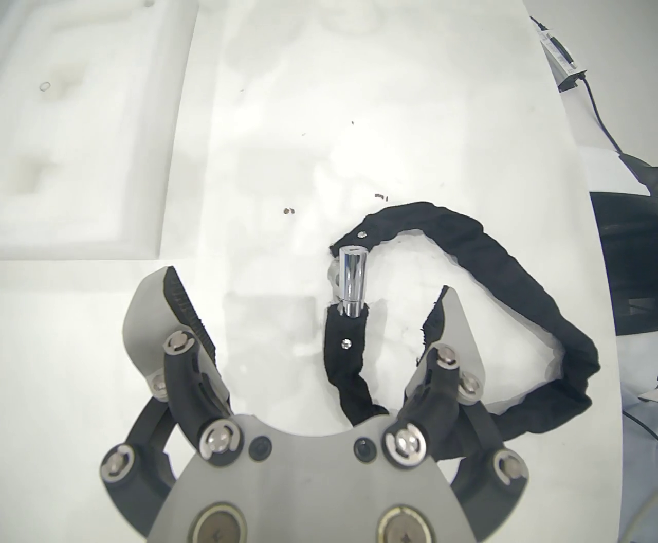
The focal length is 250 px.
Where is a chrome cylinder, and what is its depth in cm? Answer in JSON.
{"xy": [352, 257], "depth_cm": 15.8}
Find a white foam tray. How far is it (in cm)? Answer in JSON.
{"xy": [92, 74], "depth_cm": 19.4}
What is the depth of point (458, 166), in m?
0.219
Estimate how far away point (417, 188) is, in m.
0.215
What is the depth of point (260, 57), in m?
0.236
